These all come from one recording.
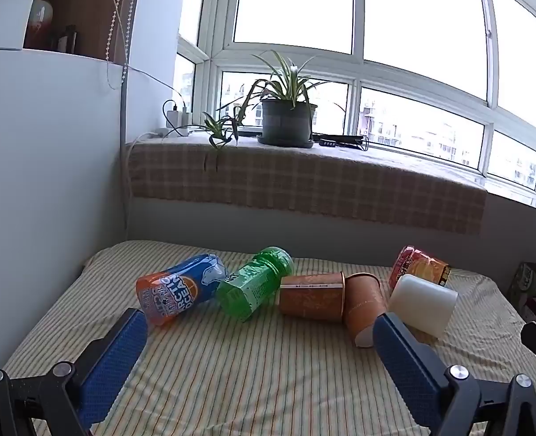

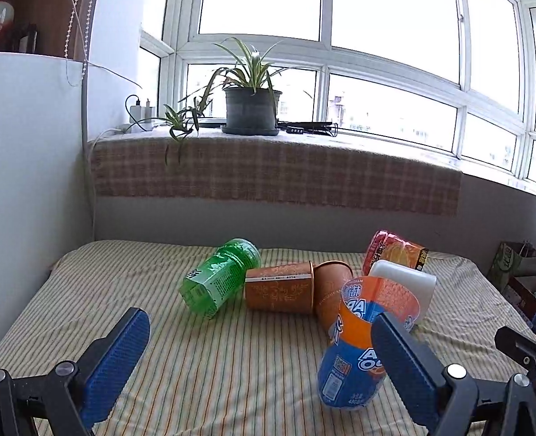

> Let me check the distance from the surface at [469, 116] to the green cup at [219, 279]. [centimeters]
Around 175 cm.
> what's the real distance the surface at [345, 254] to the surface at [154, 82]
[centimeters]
My estimate is 106 cm.
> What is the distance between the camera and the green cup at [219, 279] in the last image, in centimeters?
I'd estimate 33 cm.
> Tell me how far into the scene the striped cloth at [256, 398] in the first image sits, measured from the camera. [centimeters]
The striped cloth at [256, 398] in the first image sits about 23 cm away.
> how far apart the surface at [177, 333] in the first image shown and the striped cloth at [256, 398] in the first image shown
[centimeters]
Approximately 13 cm.
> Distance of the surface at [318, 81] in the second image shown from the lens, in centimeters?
120 cm.
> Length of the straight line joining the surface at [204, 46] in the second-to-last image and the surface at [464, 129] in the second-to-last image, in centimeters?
I'd say 145 cm.
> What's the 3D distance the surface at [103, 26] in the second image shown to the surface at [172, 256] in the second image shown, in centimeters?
About 59 cm apart.
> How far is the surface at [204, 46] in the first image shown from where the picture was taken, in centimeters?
About 108 cm.
